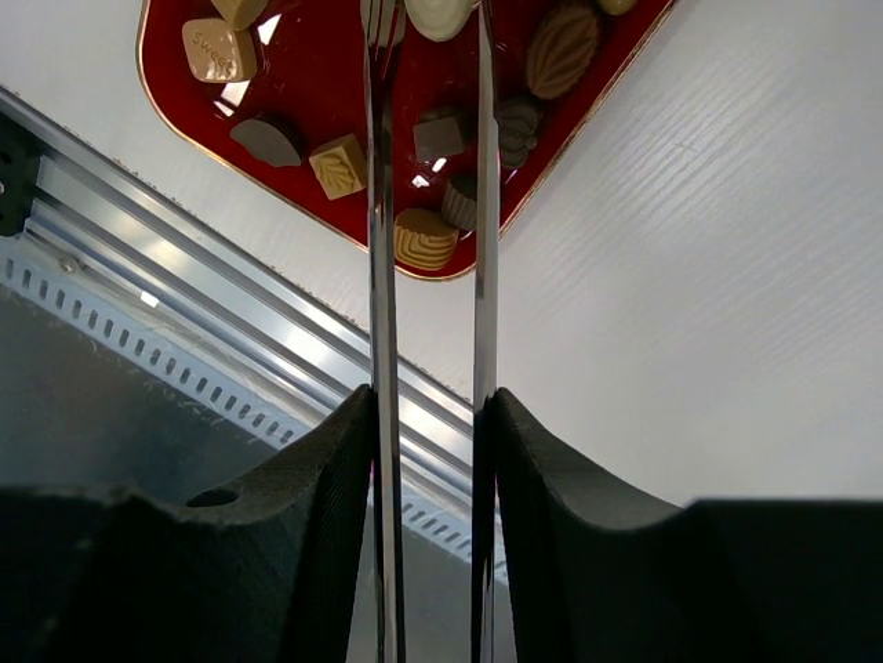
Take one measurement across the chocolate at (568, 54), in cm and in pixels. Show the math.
True size ≈ 2.1 cm
Opposite edges: (535, 37), (588, 64)
Size in the image = √((588 - 535)² + (64 - 37)²) = 59 px
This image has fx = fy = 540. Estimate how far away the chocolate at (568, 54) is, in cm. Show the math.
Depth = focal length × true size / size in the image = 540 × 2.1 / 59 = 19.2 cm
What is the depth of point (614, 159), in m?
0.22
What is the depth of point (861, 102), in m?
0.20
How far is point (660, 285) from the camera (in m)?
0.25
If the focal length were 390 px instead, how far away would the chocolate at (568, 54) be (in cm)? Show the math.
Depth = focal length × true size / size in the image = 390 × 2.1 / 59 = 13.9 cm
